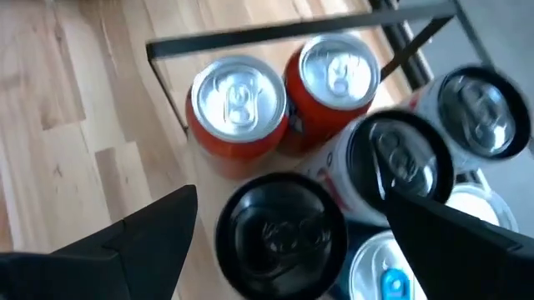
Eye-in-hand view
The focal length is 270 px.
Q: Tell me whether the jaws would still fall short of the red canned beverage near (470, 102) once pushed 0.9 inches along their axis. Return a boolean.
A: True
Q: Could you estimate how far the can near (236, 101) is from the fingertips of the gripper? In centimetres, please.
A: From the end effector fingertips to the can near (236, 101) it is 7.3 centimetres.
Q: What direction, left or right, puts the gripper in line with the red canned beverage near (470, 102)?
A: In this image, the red canned beverage near (470, 102) sits on the gripper's right.
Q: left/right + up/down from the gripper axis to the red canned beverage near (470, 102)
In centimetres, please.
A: To line the gripper up with the red canned beverage near (470, 102) in its own frame, it should move 9.3 centimetres right and 2.9 centimetres up.
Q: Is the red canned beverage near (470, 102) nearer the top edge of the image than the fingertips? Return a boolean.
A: True.
